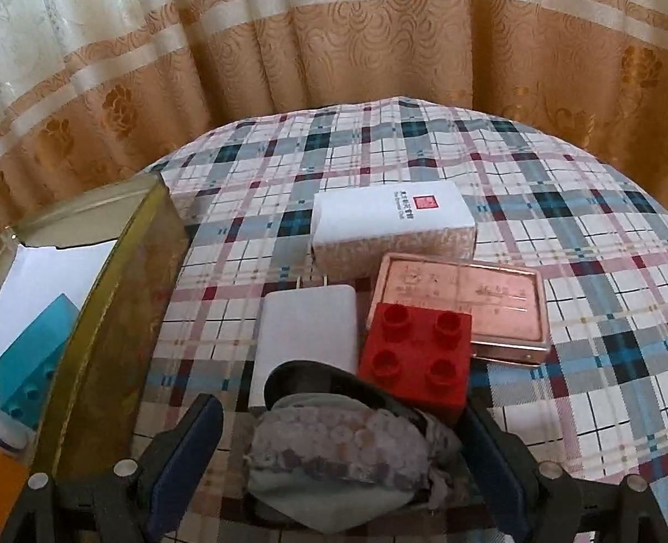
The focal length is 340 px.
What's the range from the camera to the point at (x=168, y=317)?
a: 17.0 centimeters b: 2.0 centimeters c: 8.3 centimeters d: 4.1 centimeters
a
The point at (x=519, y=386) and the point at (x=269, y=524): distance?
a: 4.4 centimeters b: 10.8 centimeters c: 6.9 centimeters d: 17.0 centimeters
b
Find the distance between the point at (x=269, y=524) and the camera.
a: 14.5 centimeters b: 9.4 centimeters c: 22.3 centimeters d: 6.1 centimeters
b
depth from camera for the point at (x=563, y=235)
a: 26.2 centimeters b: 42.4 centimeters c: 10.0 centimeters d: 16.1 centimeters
d
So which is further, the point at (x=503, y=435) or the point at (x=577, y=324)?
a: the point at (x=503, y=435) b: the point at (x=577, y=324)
b
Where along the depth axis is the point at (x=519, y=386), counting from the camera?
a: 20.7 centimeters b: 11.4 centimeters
b
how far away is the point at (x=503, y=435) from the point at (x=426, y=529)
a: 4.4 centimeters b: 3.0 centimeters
a
